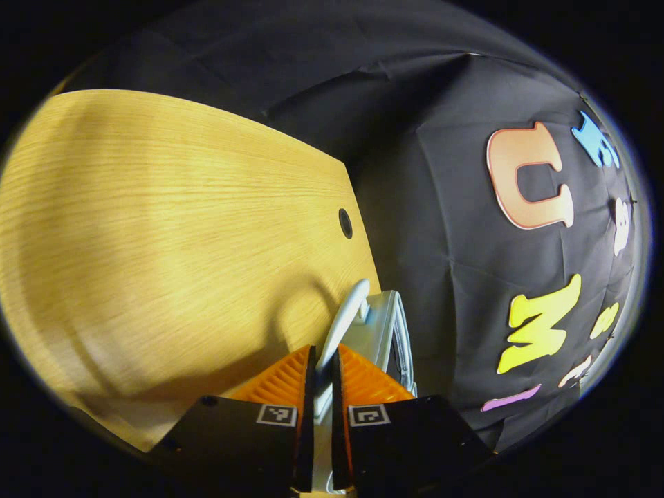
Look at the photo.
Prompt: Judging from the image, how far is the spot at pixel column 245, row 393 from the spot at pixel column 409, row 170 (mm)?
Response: Approximately 455 mm.

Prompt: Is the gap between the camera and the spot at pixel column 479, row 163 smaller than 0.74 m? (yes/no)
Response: yes

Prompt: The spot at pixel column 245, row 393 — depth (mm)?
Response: I'd estimate 75 mm.

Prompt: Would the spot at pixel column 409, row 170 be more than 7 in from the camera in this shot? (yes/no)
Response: yes

